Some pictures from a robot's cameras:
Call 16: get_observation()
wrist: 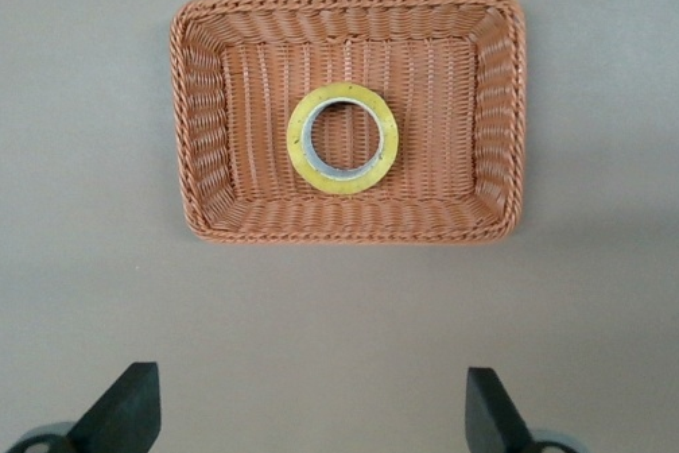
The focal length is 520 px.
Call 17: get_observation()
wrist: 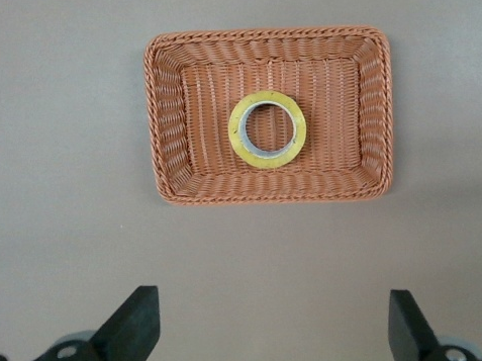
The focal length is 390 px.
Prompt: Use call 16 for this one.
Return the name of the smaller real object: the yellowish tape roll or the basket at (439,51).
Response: the yellowish tape roll

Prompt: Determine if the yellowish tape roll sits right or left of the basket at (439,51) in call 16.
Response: left

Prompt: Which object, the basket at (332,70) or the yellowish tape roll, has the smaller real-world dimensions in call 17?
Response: the yellowish tape roll

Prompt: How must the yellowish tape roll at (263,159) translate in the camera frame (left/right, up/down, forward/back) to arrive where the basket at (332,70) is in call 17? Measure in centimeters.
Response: 10.4cm right / 13.7cm up / 3.2cm forward

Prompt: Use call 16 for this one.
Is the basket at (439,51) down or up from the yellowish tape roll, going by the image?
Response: up

